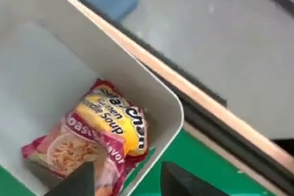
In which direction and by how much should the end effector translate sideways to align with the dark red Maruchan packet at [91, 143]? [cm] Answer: Around 2.6 cm left.
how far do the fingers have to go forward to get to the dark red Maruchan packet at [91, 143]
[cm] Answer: I'd say 12.7 cm.
